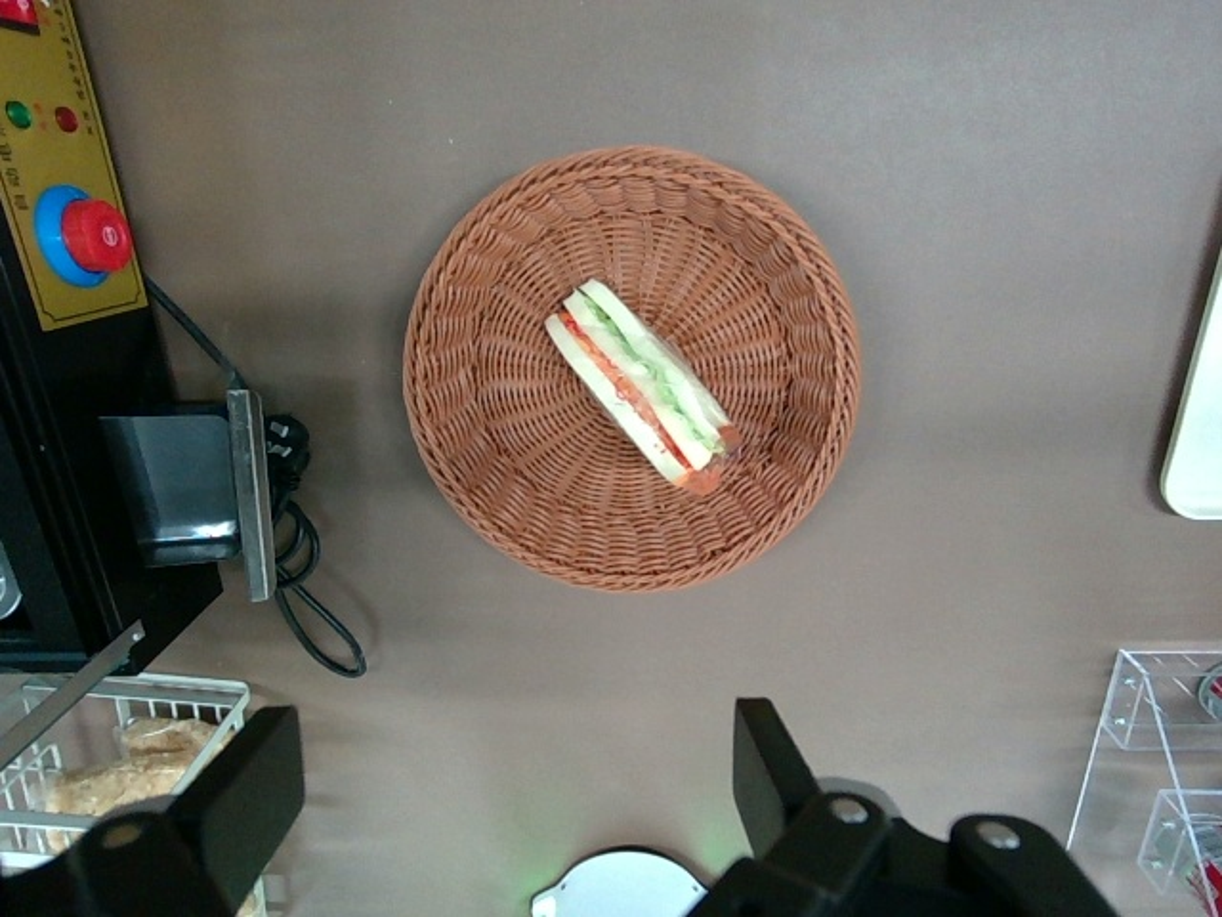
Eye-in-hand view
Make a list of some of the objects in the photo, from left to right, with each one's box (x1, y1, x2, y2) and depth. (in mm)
- white wire basket: [0, 674, 267, 917], 517 mm
- packaged bread: [44, 718, 256, 917], 608 mm
- brown wicker basket: [405, 147, 859, 590], 482 mm
- sandwich: [544, 279, 741, 495], 427 mm
- clear acrylic rack: [1067, 646, 1222, 917], 660 mm

